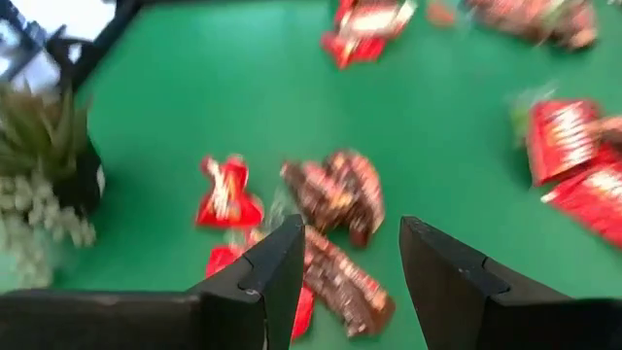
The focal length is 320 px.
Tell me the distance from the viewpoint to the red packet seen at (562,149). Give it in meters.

0.246 m.

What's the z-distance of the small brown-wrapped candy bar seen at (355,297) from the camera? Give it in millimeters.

Looks like 206 mm.

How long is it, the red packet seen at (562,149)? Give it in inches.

Looks like 2.6 in.

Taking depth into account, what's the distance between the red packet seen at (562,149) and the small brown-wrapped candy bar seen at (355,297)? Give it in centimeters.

Somewhere around 20.1 cm.

